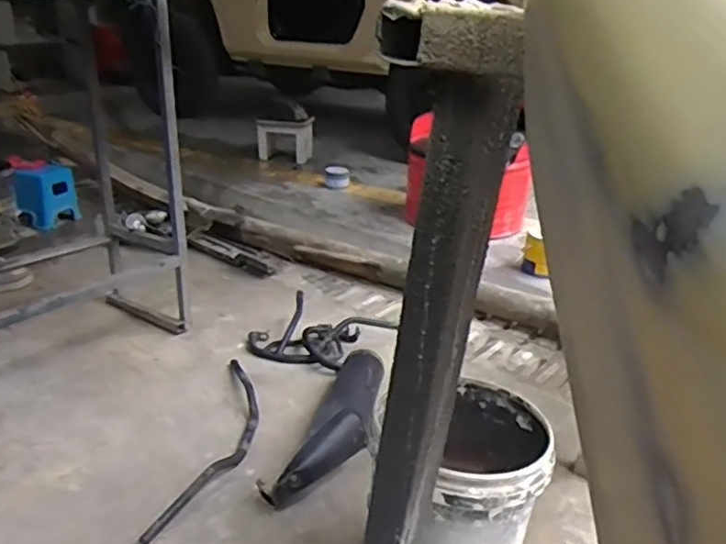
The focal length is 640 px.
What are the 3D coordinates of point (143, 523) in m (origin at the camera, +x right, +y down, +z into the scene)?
(-0.436, 0.501, 1.247)

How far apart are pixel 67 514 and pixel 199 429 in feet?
1.181

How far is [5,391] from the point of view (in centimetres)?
171.7

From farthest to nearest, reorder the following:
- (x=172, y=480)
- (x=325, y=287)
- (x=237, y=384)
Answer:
1. (x=325, y=287)
2. (x=237, y=384)
3. (x=172, y=480)

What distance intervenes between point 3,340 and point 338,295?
1122 millimetres

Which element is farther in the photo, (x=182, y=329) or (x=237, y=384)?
(x=182, y=329)

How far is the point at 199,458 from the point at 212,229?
1459 millimetres

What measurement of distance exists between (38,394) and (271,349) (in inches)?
25.88

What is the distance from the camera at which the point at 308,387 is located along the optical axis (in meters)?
1.759

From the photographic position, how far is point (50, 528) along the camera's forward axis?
1216 millimetres

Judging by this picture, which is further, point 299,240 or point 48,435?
point 299,240

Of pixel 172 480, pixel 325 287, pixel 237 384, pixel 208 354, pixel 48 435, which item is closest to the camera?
pixel 172 480

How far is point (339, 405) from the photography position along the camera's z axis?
146.6 centimetres

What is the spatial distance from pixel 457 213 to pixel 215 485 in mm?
1143

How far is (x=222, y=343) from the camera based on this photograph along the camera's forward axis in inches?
78.03

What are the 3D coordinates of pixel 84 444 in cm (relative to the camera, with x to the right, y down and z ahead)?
(-66.3, 41.2, 149.4)

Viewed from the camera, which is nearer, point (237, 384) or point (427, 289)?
point (427, 289)

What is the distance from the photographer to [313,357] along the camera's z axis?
1916 mm

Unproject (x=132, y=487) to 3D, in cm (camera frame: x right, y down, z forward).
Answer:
(-50.1, 47.0, 136.6)

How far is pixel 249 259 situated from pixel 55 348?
0.871m

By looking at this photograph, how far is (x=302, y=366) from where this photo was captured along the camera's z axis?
6.122 feet

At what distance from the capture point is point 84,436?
4.956 ft

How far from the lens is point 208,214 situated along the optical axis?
2784mm
